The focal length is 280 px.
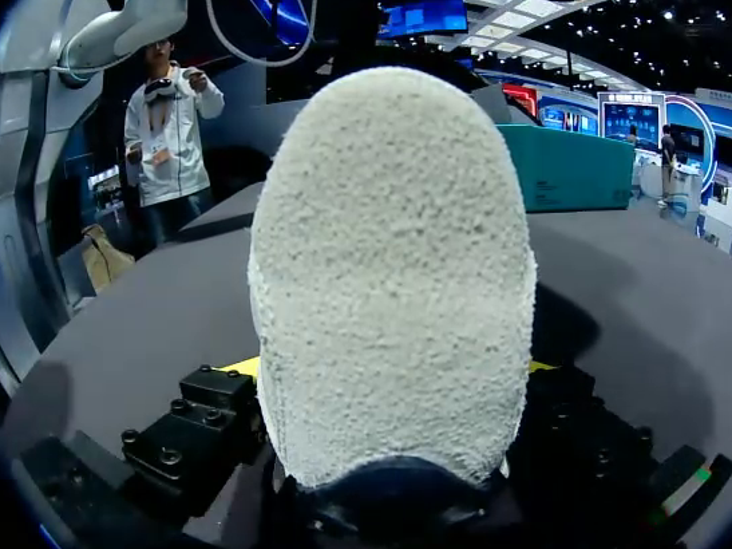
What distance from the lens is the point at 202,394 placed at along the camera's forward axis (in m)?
0.070

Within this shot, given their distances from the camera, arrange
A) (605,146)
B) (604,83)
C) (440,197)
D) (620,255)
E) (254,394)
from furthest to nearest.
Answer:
(604,83)
(605,146)
(620,255)
(254,394)
(440,197)

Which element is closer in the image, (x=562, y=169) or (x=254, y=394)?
(x=254, y=394)

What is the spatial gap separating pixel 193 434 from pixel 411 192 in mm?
76

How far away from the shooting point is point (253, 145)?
2282mm

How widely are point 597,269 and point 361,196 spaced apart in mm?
283

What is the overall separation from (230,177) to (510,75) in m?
6.131

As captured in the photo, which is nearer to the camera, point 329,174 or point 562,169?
point 329,174

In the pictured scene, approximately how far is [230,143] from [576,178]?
269.5 centimetres

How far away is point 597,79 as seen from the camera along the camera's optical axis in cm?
378.4

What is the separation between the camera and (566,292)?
193mm

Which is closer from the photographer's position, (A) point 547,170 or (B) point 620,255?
(B) point 620,255

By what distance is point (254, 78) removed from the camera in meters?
2.036

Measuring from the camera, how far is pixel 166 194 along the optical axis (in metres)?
1.021

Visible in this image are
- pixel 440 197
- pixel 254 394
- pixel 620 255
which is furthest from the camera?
pixel 620 255

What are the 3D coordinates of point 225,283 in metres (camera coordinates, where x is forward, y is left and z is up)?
(0.261, 0.141, -0.011)

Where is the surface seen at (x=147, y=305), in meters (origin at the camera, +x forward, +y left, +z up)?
(0.224, 0.221, -0.036)

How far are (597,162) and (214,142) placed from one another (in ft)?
9.237

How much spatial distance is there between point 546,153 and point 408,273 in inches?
17.14

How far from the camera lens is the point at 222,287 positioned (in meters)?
0.253

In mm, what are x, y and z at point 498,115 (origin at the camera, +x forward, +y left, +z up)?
(707, -403, 485)

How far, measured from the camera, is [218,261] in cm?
31.1

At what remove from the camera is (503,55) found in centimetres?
439.5
